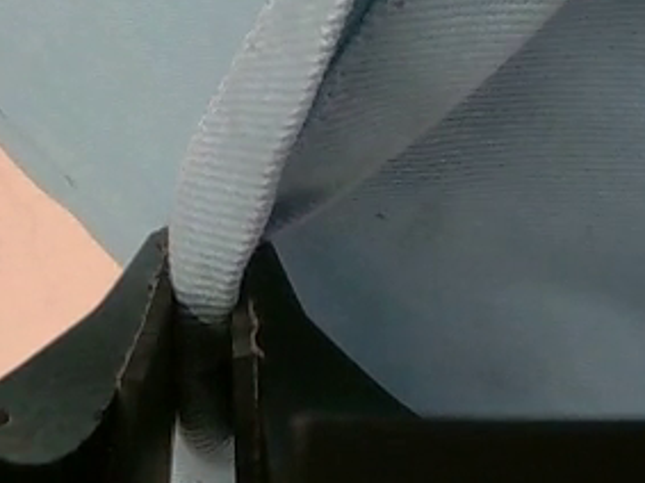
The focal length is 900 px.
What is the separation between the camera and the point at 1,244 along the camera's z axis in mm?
372

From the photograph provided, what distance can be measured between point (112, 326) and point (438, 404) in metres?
0.146

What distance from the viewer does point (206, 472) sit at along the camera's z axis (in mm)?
139

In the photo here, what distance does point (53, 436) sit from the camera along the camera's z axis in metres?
0.068

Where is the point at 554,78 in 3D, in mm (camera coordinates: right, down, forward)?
(51, -36, 198)

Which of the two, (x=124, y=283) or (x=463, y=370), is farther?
(x=463, y=370)

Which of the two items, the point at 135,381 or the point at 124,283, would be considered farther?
the point at 124,283

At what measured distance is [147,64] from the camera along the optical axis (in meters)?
0.297

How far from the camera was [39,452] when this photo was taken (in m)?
0.061

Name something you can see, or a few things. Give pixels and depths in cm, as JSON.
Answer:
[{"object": "trousers", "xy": [616, 169], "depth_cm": 20.3}]

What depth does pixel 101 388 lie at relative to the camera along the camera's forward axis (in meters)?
0.084

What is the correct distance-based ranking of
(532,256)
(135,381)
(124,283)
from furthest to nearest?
(532,256), (124,283), (135,381)

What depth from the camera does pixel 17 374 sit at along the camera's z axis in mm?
88

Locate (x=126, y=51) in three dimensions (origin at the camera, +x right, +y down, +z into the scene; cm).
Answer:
(-6.8, -6.6, 30.1)

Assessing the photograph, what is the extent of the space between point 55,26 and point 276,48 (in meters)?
0.219

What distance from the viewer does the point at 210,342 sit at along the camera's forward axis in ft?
0.423

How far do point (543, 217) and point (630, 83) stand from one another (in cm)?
3.7

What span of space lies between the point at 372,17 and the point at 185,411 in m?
0.068
